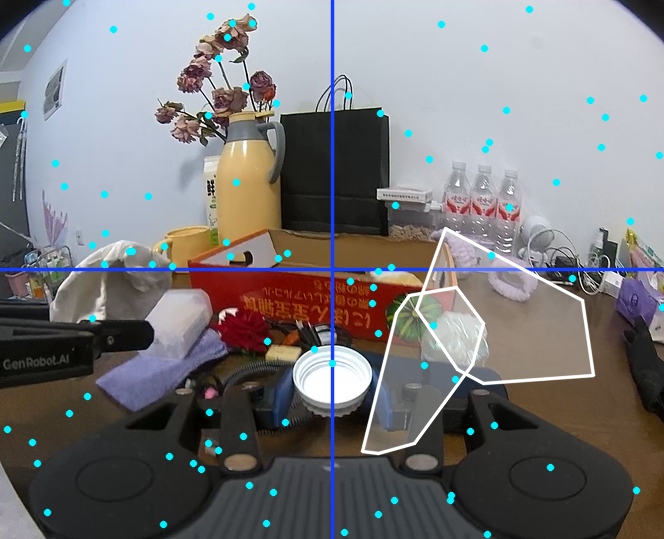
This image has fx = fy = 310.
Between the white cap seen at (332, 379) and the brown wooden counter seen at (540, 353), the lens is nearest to the white cap.
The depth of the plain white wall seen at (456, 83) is fifty-six centimetres.
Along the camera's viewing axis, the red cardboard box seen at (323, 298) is thirty-three centimetres out.
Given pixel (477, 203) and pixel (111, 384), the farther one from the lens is pixel (477, 203).
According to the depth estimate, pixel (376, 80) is sixty-two centimetres from the camera.
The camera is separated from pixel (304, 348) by thirty-one centimetres.
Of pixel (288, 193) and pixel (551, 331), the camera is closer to pixel (551, 331).
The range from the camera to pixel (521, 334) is thirty-five centimetres.
